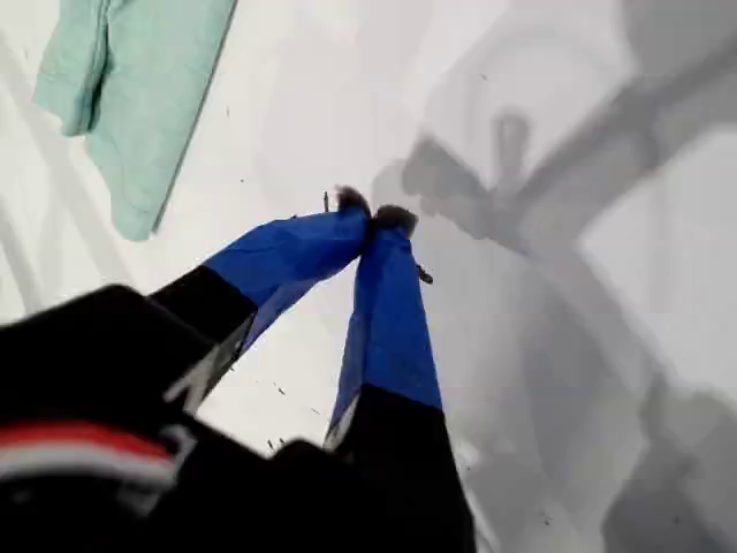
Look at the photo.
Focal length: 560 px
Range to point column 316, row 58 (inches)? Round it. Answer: About 8 inches from the camera.
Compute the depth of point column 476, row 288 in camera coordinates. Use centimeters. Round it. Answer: I'd estimate 17 centimeters.
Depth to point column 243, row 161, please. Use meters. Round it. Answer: 0.24 meters, roughly.
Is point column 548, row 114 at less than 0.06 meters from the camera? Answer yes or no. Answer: no
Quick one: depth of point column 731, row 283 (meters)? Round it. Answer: Estimated at 0.12 meters.
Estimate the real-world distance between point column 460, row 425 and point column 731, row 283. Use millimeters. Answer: Just about 88 millimeters.
